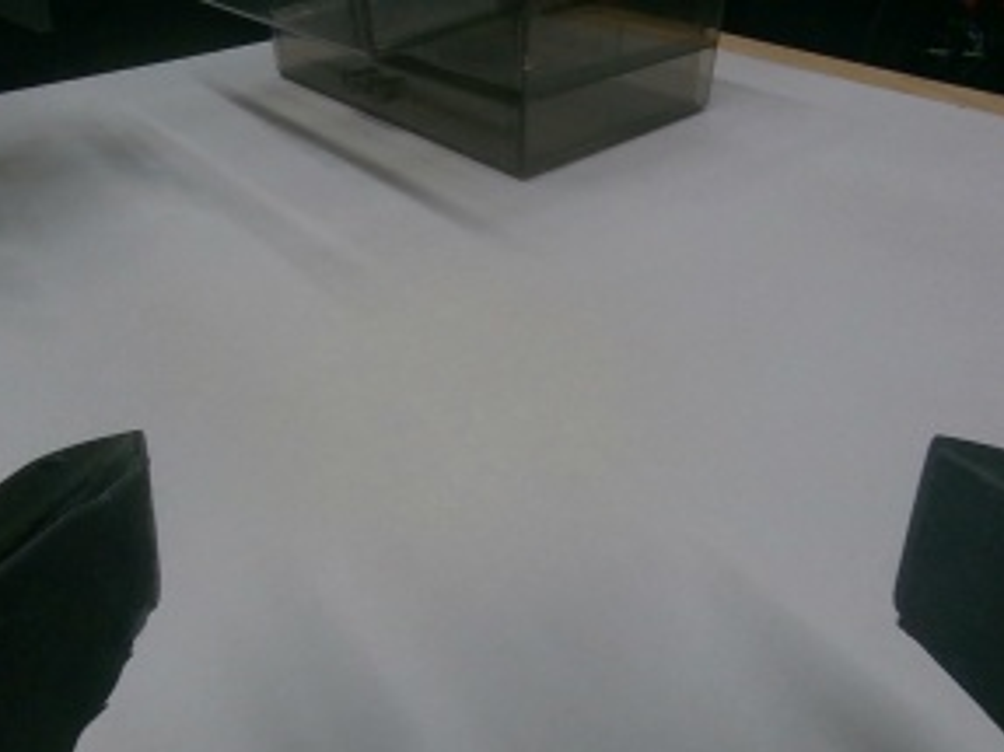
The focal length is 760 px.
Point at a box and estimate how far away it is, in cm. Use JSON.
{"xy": [502, 71], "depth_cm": 32.6}
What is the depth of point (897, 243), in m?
0.29
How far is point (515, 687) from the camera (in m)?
0.16
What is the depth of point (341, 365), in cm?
24.7
